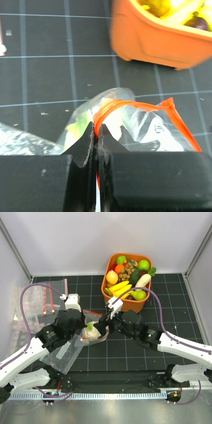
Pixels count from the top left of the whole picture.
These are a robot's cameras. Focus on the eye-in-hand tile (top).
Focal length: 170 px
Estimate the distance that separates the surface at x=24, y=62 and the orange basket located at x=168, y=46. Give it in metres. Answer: 0.300
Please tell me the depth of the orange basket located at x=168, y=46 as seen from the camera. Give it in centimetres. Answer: 33.1
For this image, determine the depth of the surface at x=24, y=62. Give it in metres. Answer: 0.372
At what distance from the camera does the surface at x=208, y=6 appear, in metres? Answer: 0.358
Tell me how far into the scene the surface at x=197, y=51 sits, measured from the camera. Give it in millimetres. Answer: 344
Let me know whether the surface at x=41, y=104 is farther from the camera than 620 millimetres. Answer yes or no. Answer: No
